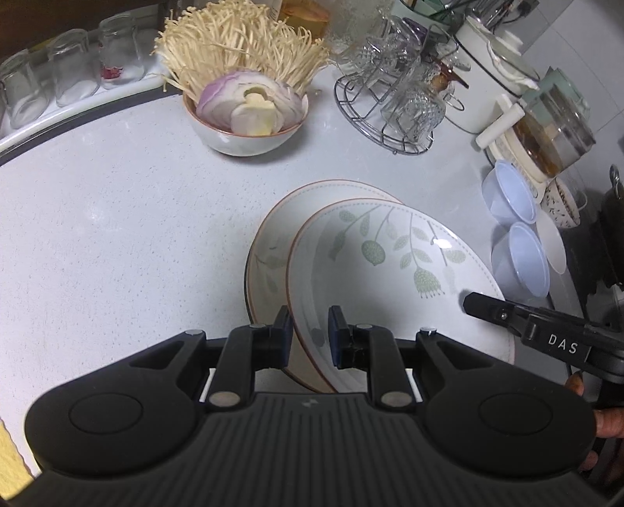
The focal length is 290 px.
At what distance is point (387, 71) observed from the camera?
30.9 cm

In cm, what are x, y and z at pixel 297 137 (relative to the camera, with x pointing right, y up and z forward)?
(-1.6, 12.4, 32.4)

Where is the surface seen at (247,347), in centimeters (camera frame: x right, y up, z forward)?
(-2.0, -3.2, 8.7)

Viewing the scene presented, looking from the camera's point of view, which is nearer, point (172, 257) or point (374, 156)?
point (172, 257)

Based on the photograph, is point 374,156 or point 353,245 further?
point 374,156

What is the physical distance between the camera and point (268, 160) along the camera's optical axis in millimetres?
298

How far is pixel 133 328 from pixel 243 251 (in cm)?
11.7

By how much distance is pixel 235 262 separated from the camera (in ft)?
0.805

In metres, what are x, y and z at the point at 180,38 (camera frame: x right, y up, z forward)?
(-0.114, 0.181, 0.189)

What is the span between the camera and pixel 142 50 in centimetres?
25.3

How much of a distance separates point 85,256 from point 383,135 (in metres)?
0.374

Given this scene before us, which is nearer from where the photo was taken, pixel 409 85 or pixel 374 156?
pixel 409 85

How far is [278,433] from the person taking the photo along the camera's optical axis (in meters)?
0.049

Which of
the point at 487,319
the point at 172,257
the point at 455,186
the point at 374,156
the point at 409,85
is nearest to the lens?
the point at 487,319

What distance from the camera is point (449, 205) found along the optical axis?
0.373 metres

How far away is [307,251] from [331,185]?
0.298 feet

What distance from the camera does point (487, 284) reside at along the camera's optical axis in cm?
21.7

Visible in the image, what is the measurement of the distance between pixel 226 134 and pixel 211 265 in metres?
0.108

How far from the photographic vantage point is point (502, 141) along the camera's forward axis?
1.528 feet

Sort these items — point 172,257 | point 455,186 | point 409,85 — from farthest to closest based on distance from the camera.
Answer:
point 455,186, point 409,85, point 172,257

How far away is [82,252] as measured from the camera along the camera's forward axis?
0.649 ft

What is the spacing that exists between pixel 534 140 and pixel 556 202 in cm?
14.6
